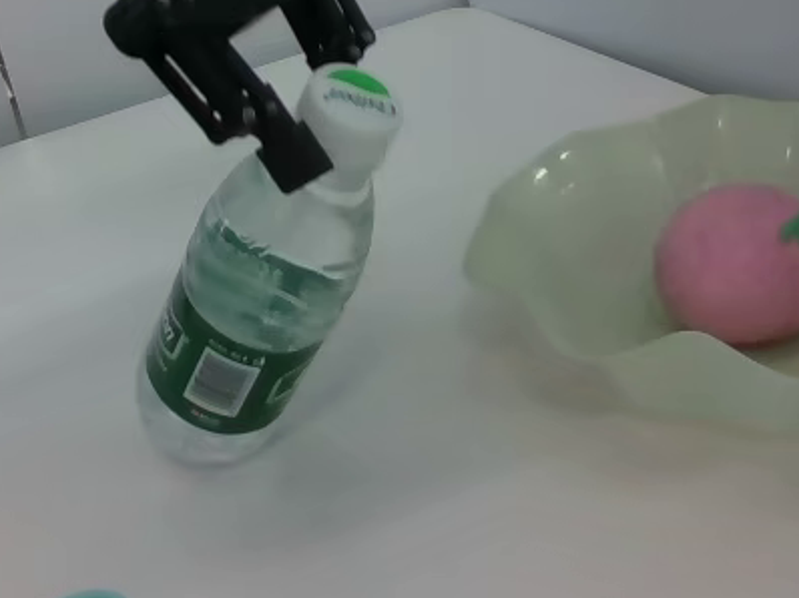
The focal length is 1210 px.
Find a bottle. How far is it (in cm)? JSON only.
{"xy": [274, 263], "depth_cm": 41.2}
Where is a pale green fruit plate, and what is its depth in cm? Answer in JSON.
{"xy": [569, 229], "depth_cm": 53.5}
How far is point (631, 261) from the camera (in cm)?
53.4
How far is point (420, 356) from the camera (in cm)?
52.7
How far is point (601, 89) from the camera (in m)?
0.753
